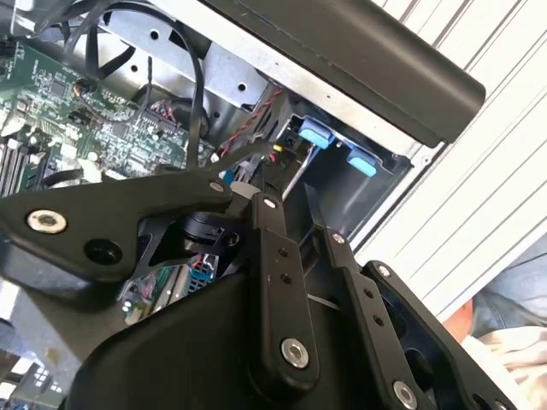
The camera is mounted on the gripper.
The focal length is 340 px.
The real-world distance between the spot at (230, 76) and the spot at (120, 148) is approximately 158mm.
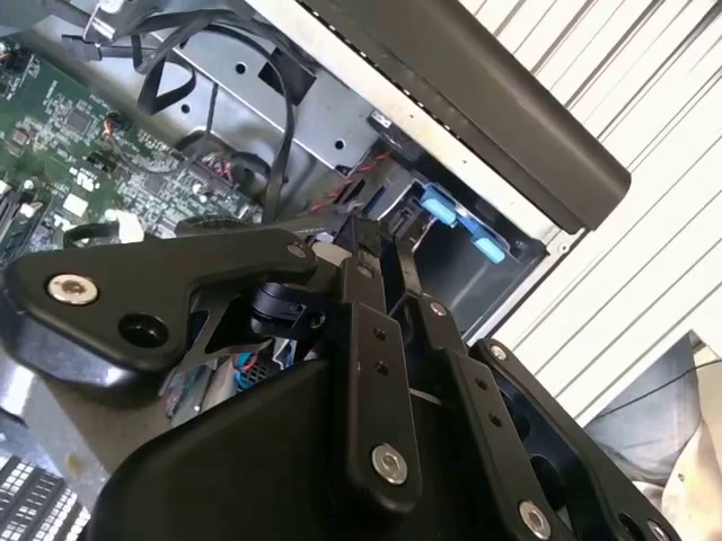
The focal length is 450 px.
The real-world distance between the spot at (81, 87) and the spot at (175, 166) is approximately 73mm.
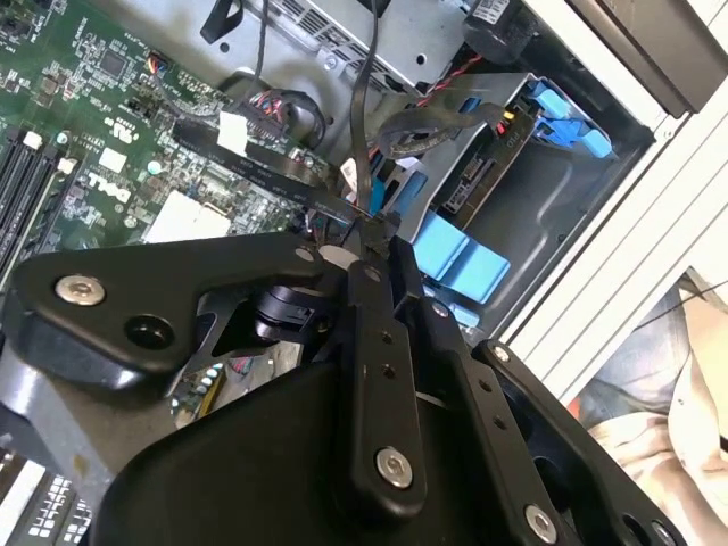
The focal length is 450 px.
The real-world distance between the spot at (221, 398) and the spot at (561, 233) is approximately 273mm.
